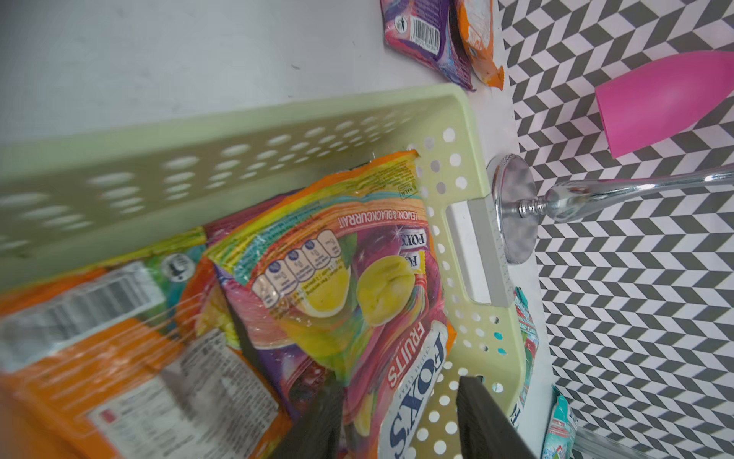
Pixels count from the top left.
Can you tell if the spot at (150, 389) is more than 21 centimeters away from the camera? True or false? false
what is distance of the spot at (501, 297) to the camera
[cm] about 17.0 centimeters
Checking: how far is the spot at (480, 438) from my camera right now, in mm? about 68 millimeters
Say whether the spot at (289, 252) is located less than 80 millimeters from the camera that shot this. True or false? false
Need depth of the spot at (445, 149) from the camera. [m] about 0.165 meters
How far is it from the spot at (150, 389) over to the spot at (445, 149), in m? about 0.179 meters
